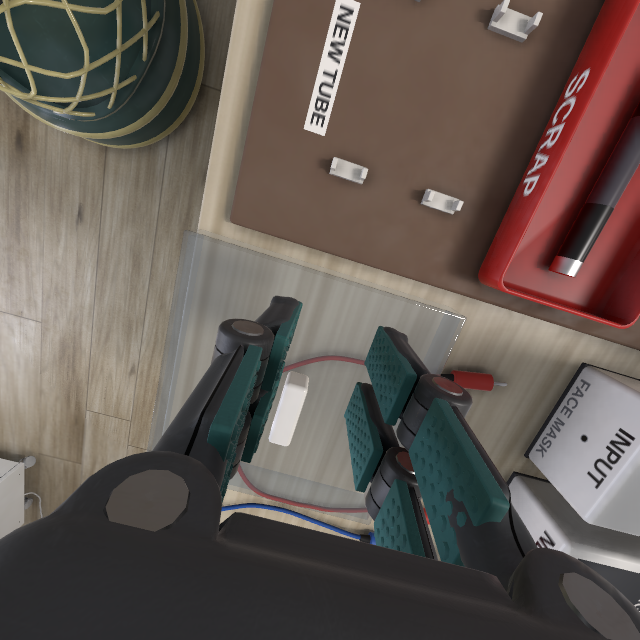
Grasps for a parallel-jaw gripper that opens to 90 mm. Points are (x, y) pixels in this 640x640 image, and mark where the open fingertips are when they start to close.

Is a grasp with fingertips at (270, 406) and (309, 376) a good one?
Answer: No

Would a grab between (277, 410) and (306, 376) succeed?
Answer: No

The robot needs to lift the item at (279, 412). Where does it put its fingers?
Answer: [[267, 387], [314, 400]]

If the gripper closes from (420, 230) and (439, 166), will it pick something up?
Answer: Yes

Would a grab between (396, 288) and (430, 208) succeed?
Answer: No

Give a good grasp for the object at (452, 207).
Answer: [[402, 196], [475, 215]]

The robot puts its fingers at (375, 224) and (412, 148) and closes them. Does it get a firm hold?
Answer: No

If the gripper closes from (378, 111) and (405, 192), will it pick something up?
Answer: No

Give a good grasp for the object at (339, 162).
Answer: [[312, 161], [383, 180]]

